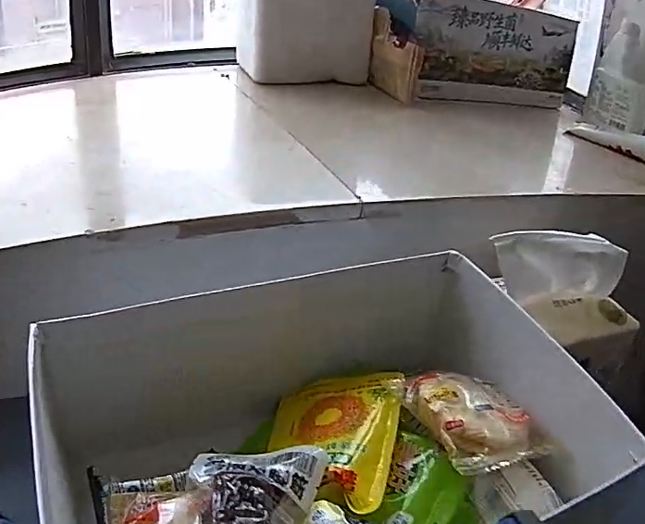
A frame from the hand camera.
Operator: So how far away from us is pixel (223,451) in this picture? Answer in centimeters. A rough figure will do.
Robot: 37
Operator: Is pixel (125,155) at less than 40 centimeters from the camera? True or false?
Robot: false
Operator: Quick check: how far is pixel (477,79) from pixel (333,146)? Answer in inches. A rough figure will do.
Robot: 14
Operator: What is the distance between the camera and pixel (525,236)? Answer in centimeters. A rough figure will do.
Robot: 41
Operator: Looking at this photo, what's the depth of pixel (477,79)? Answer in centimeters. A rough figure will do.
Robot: 77
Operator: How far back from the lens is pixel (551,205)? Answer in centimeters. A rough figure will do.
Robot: 52
